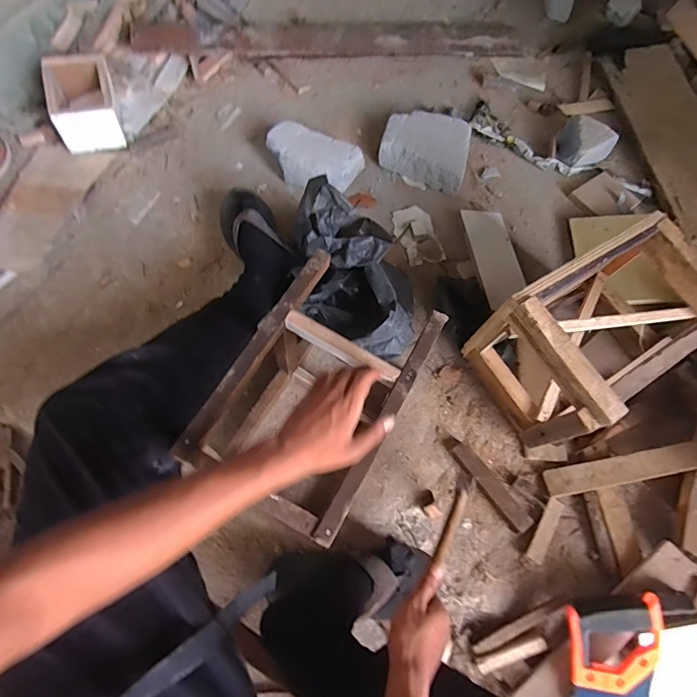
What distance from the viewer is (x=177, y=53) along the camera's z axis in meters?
1.152

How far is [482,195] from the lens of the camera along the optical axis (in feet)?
3.447

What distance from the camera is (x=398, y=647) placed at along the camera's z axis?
49.2 centimetres

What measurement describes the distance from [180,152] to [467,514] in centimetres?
99.1

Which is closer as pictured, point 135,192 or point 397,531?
point 397,531

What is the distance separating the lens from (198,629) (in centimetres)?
43.5

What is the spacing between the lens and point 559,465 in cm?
78.4

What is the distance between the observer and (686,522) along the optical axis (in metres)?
0.719

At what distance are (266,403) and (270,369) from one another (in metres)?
0.064

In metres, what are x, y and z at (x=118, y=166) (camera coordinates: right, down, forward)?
(-0.521, -0.412, 1.008)

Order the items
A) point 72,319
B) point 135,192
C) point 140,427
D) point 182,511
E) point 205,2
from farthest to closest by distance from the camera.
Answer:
1. point 205,2
2. point 135,192
3. point 72,319
4. point 140,427
5. point 182,511

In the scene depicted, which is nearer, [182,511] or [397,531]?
[182,511]

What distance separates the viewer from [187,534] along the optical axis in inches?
15.77

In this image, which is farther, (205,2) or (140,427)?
(205,2)

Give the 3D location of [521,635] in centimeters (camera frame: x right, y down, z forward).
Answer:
(26.4, 43.8, 67.9)

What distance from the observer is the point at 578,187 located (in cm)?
105.8

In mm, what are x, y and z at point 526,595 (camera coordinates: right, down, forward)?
(279, 386, 697)

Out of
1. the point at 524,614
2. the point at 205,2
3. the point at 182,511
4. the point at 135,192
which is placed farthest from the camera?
the point at 205,2

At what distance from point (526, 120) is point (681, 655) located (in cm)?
117.3

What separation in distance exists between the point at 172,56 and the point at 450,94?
73.3 cm

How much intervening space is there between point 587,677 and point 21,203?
1310mm

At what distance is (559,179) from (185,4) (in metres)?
1.142

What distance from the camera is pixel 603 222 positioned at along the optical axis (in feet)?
3.302
